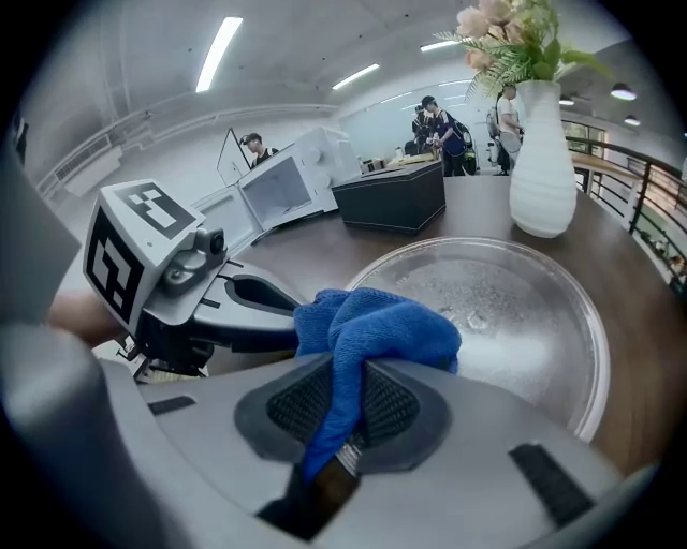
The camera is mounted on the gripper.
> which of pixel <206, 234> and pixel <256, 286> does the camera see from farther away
Pixel <256, 286> lies farther out.
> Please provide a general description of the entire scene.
The photograph shows a wide-angle, close view of a gripper with a blue cloth at a dark brown table, beside a round transparent plate. A white vase of flowers, a dark box and a white microwave with its door open are also in view. Several people are visible in the background of a bright indoor space with ceiling lights.
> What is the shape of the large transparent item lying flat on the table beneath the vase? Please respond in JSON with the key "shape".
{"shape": "round"}
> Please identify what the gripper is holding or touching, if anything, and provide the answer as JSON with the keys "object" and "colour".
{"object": "cloth", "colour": "blue"}
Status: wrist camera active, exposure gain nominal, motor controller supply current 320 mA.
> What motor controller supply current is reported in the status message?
320 mA
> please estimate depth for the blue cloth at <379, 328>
Maybe 98 mm.
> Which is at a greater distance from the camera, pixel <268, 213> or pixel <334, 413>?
Pixel <268, 213> is more distant.
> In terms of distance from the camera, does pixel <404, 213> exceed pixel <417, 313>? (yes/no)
yes
